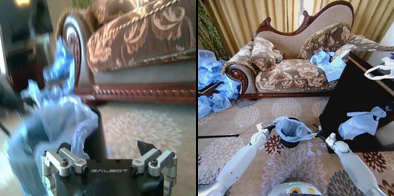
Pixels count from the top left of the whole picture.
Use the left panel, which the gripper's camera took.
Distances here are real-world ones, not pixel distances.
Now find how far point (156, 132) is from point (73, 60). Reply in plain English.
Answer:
Roughly 36.8 inches in a straight line.
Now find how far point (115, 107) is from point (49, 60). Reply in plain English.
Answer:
Roughly 66.8 inches in a straight line.
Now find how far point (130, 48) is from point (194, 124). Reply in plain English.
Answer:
Roughly 16.8 inches in a straight line.
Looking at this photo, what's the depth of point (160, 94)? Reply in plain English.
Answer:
Point (160, 94) sits about 28.7 inches away.
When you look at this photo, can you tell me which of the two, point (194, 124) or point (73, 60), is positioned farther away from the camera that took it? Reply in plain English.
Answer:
My answer is point (73, 60).
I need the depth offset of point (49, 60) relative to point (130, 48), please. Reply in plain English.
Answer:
I'd say 63.4 inches.
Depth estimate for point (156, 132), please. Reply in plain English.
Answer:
Close to 26.8 inches.
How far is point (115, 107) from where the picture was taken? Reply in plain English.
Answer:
Roughly 41.3 inches from the viewpoint.
